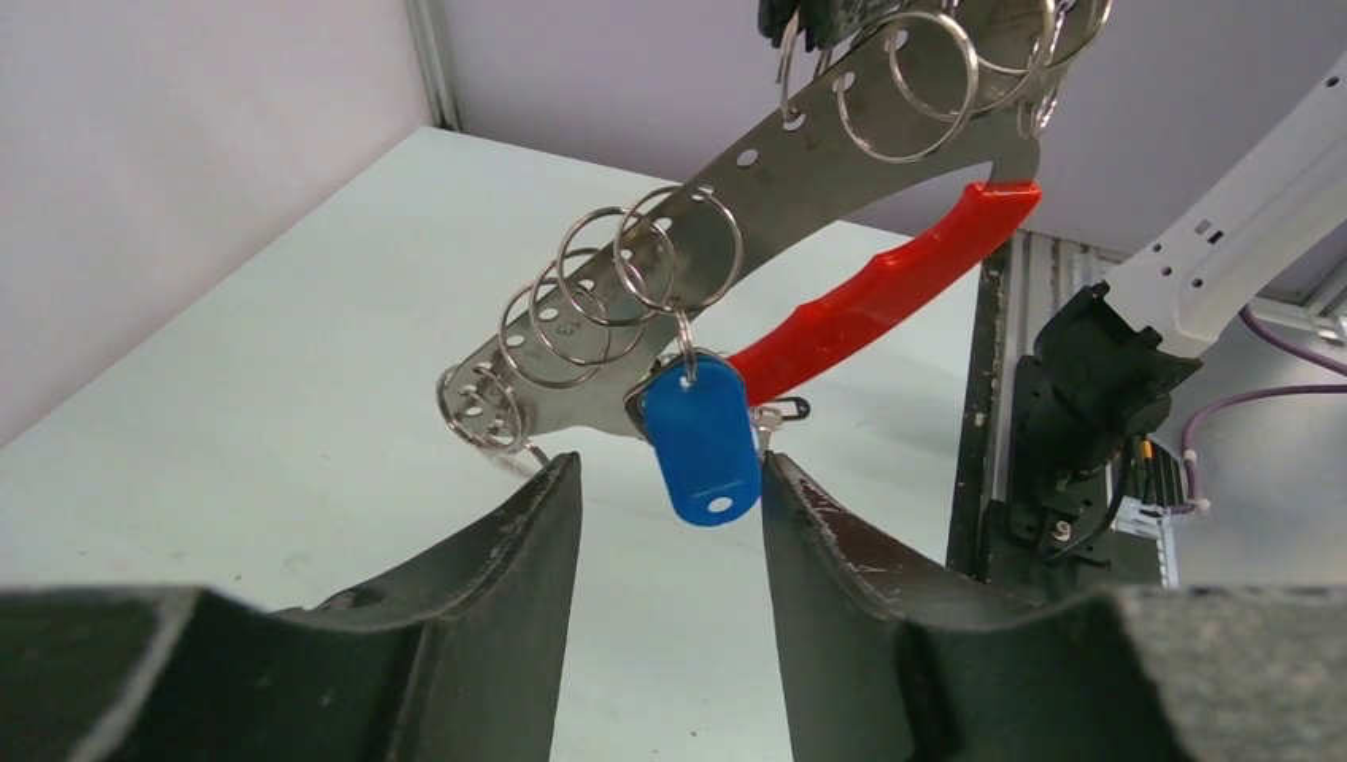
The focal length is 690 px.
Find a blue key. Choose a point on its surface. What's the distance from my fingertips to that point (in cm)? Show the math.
Where the fingertips would meet: pixel (671, 469), depth ~ 14.9 cm
Blue key: pixel (704, 438), depth ~ 15.3 cm
Ahead = object depth - fingertip depth = 15.3 - 14.9 = 0.4 cm
Right of the fingertips ~ 0.7 cm
Down from the fingertips ~ -0.6 cm
Distance = sqrt(ahead**2 + right**2 + down**2) = sqrt(0.4**2 + 0.7**2 + (-0.6)**2) = 1.0 cm
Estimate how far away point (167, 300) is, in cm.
62.0
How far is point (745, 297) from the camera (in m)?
0.68
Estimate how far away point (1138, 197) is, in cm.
69.0
